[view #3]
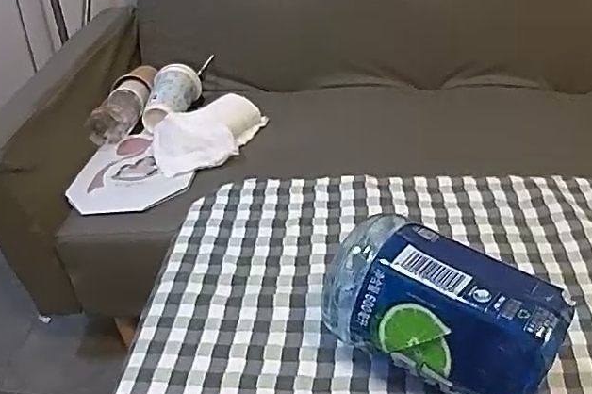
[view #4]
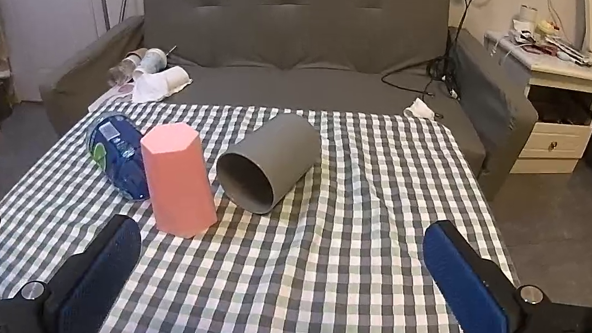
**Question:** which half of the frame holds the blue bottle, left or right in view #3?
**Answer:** right

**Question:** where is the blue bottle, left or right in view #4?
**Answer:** left

